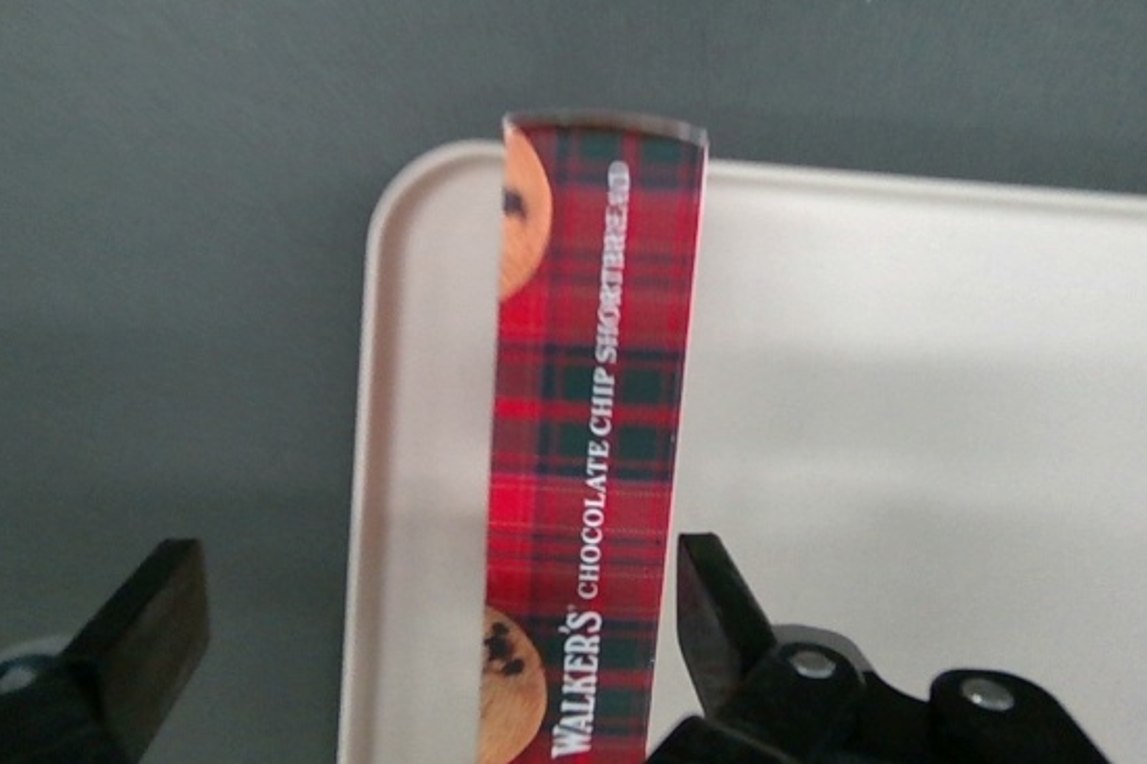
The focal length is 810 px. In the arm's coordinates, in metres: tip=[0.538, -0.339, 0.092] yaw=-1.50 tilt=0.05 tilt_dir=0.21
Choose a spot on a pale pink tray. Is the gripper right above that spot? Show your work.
Pale pink tray: at (907, 393)
Where the gripper would land: (455, 423)
Error right in the picture ≈ 0.139 m
Error up in the picture ≈ 0.006 m
Picture right, in the arm's axes = (cos(yaw), sin(yaw)) = (cos(-1.50), sin(-1.50)) = (0.071, -0.997)
Picture up, in the arm's axes = (-sin(yaw), cos(yaw)) = (0.997, 0.071)
Move = error right × picture right + error up × picture up = 0.139 × (0.071, -0.997) + 0.006 × (0.997, 0.071) = (0.016, -0.138) m
Target = tip + move = (0.538, -0.339) + (0.016, -0.138) = (0.554, -0.477) m
Length of the move = √(0.016² + (-0.138)²) = 0.139 m
Lined up (within 0.02 m)? 0.139 ≥ 0.02, so no
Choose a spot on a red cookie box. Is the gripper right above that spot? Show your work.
Red cookie box: at (590, 437)
Where the gripper would land: (455, 423)
Error right in the picture ≈ 0.029 m
Error up in the picture ≈ 0.027 m
Picture right, in the arm's axes = (cos(yaw), sin(yaw)) = (cos(-1.50), sin(-1.50)) = (0.071, -0.997)
Picture up, in the arm's axes = (-sin(yaw), cos(yaw)) = (0.997, 0.071)
Move = error right × picture right + error up × picture up = 0.029 × (0.071, -0.997) + 0.027 × (0.997, 0.071) = (0.029, -0.027) m
Target = tip + move = (0.538, -0.339) + (0.029, -0.027) = (0.567, -0.366) m
Length of the move = √(0.029² + (-0.027)²) = 0.040 m
Lined up (within 0.02 m)? 0.040 ≥ 0.02, so no
